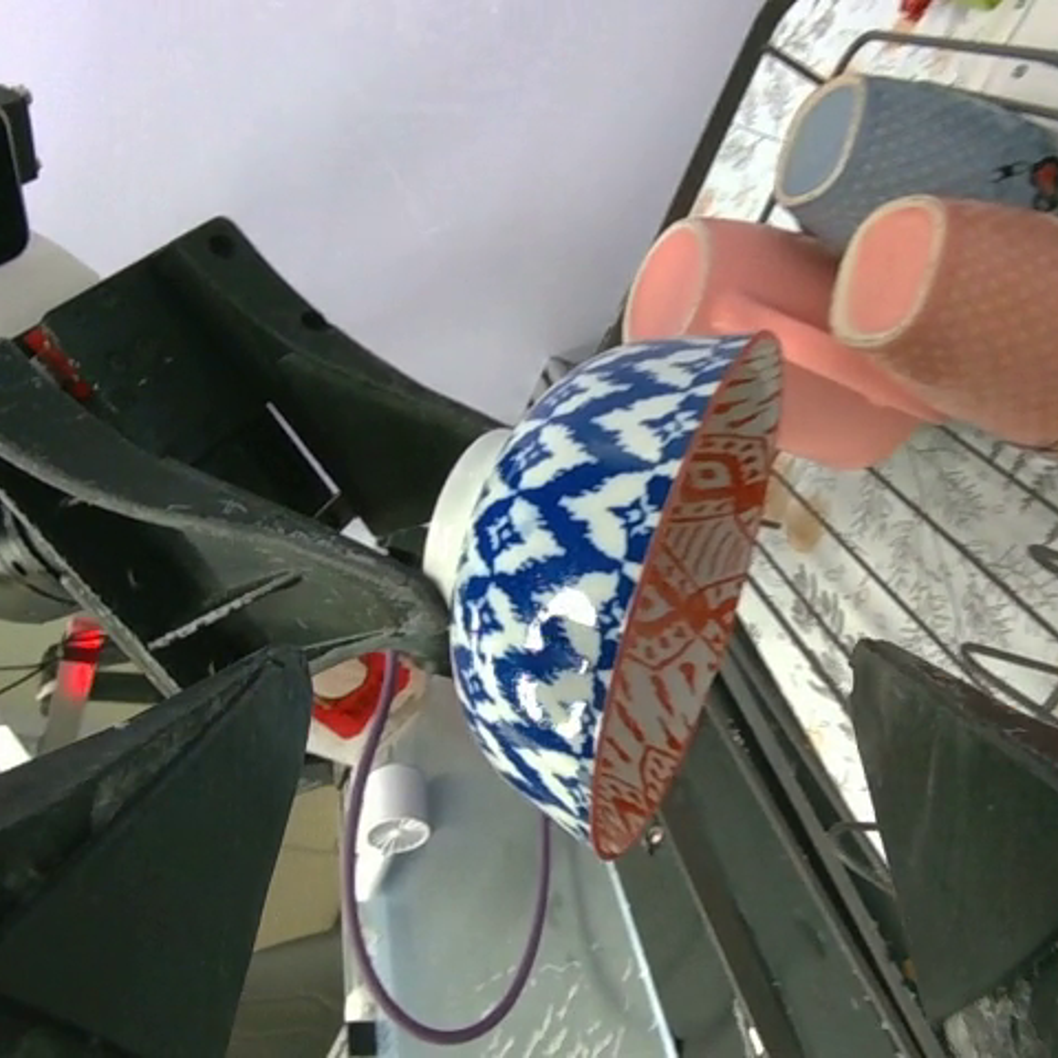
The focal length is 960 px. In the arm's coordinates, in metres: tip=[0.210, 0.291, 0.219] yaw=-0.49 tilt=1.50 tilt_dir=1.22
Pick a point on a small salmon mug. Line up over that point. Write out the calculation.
Small salmon mug: at (1026, 318)
Where the gripper would land: (613, 664)
Offset right in the image ≈ 0.013 m
Offset up in the image ≈ 0.119 m
Image right, in the arm's axes = (cos(yaw), sin(yaw)) = (cos(-0.49), sin(-0.49)) = (0.882, -0.471)
Image up, in the arm's axes = (-sin(yaw), cos(yaw)) = (0.471, 0.882)
Move = offset right × image right + offset up × image up = 0.013 × (0.882, -0.471) + 0.119 × (0.471, 0.882) = (0.068, 0.099) m
New position = tip + move = (0.210, 0.291) + (0.068, 0.099) = (0.278, 0.390) m
Distance to move = √(0.068² + 0.099²) = 0.120 m
Lined up before the move (within 0.02 m)? 0.120 ≥ 0.02, so no
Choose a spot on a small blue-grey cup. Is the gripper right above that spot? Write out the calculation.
Small blue-grey cup: at (889, 137)
Where the gripper would land: (613, 664)
Offset right in the image ≈ 0.001 m
Offset up in the image ≈ 0.196 m
Image right, in the arm's axes = (cos(yaw), sin(yaw)) = (cos(-0.49), sin(-0.49)) = (0.882, -0.471)
Image up, in the arm's axes = (-sin(yaw), cos(yaw)) = (0.471, 0.882)
Move = offset right × image right + offset up × image up = 0.001 × (0.882, -0.471) + 0.196 × (0.471, 0.882) = (0.093, 0.172) m
New position = tip + move = (0.210, 0.291) + (0.093, 0.172) = (0.303, 0.463) m
Distance to move = √(0.093² + 0.172²) = 0.196 m
Lined up (within 0.02 m)? 0.196 ≥ 0.02, so no
